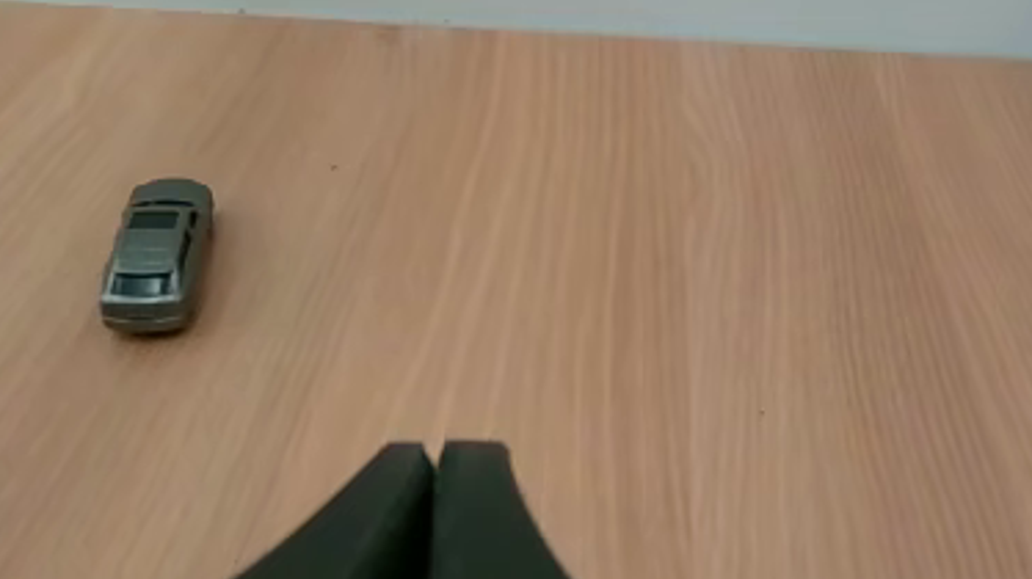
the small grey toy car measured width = 26 mm.
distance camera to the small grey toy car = 311 mm.
